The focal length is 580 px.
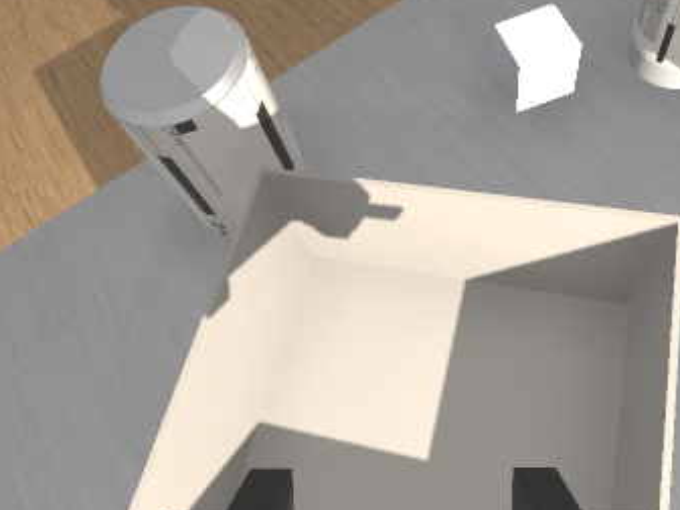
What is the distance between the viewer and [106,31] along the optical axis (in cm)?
196.5

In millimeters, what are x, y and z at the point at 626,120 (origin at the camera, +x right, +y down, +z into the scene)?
(171, -80, 343)

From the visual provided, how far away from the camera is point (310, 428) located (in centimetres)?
29.7

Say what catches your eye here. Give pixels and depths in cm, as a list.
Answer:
- can (199,108): 27.0 cm
- bin (426,363): 29.9 cm
- cube (535,57): 33.2 cm

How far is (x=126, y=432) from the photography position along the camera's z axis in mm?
323

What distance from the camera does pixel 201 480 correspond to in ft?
0.839

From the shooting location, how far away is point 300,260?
12.93 inches

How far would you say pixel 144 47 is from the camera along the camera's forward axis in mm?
293

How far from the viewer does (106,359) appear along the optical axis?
347mm

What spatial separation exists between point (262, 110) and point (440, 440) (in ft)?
0.609

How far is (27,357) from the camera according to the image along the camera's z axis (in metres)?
0.360

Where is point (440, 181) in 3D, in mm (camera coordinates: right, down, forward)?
(61, -44, 352)
